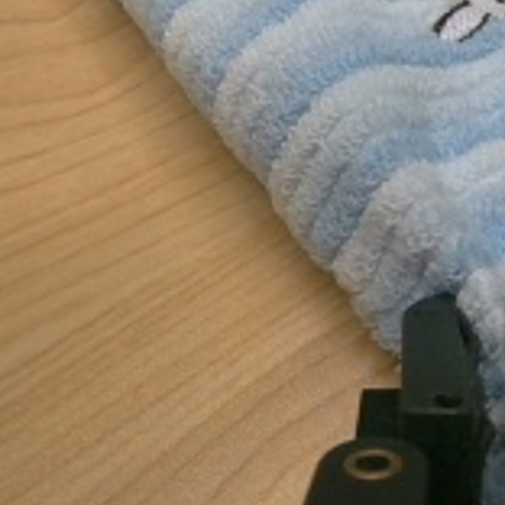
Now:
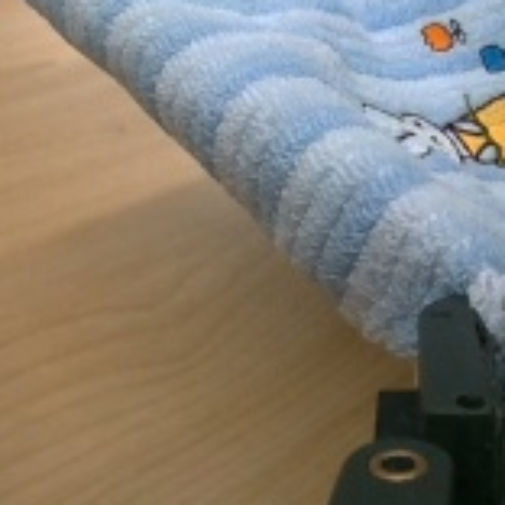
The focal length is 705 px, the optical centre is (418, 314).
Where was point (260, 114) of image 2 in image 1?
moved
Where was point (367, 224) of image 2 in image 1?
moved
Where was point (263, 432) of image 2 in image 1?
[214, 203]
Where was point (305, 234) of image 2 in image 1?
moved
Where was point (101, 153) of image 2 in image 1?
out of view
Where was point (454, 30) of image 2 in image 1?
out of view
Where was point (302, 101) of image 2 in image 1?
moved
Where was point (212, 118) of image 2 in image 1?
moved
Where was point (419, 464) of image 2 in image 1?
on the gripper
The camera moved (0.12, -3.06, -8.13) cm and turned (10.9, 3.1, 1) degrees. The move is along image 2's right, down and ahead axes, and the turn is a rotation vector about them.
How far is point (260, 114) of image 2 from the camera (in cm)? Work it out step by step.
In image 1: it moved, so can't triangulate
Estimated depth ~ 13.2 cm
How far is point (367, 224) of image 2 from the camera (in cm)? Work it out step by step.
In image 1: it moved, so can't triangulate
Estimated depth ~ 12.4 cm
